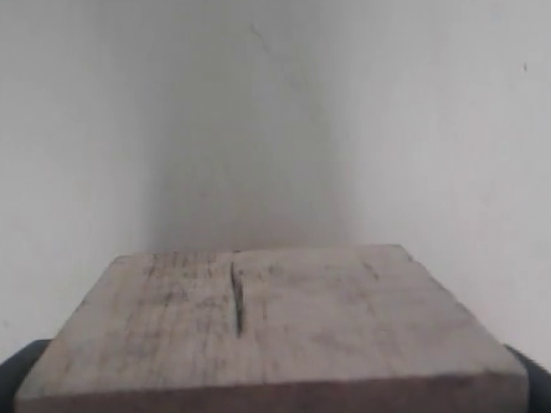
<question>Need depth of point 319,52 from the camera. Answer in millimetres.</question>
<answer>231</answer>
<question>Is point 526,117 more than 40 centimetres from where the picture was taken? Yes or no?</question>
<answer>No.</answer>
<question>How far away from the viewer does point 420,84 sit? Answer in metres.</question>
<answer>0.234</answer>
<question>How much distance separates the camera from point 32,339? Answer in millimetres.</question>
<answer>191</answer>
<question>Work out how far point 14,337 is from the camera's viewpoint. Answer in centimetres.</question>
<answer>19.0</answer>
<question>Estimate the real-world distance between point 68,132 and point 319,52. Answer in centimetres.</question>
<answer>9.5</answer>
